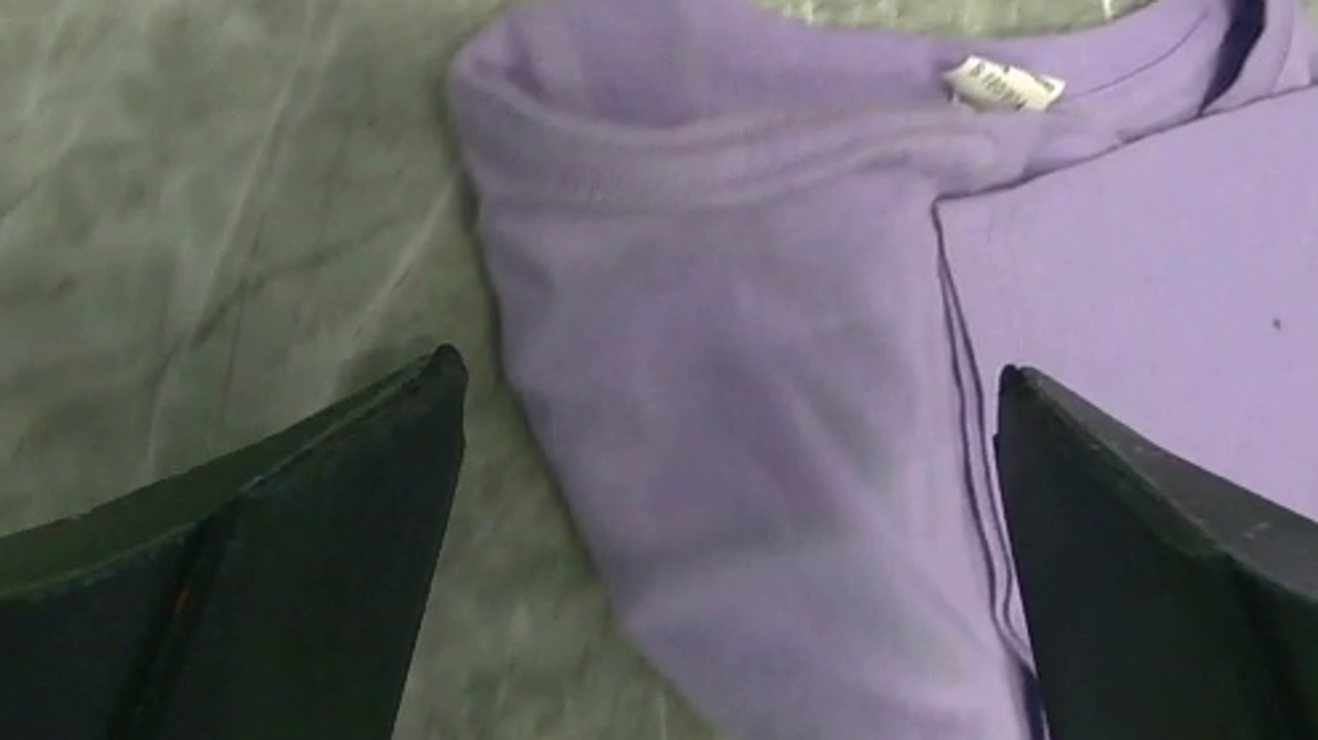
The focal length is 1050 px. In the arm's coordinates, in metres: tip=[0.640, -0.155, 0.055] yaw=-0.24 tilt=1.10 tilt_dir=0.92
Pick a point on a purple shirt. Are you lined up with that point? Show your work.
Purple shirt: pixel (826, 307)
Where the gripper would land if it went straight down: (632, 376)
Gap right in the image ≈ 0.035 m
Gap up in the image ≈ 0.013 m
Image right, in the arm's axes = (cos(yaw), sin(yaw)) = (cos(-0.24), sin(-0.24)) = (0.971, -0.238)
Image up, in the arm's axes = (-sin(yaw), cos(yaw)) = (0.238, 0.971)
Move = gap right × image right + gap up × image up = 0.035 × (0.971, -0.238) + 0.013 × (0.238, 0.971) = (0.037, 0.004) m
Goal = tip + move = (0.640, -0.155) + (0.037, 0.004) = (0.677, -0.151) m
Length of the move = √(0.037² + 0.004²) = 0.037 m
Lined up (within 0.02 m)? 0.037 ≥ 0.02, so no
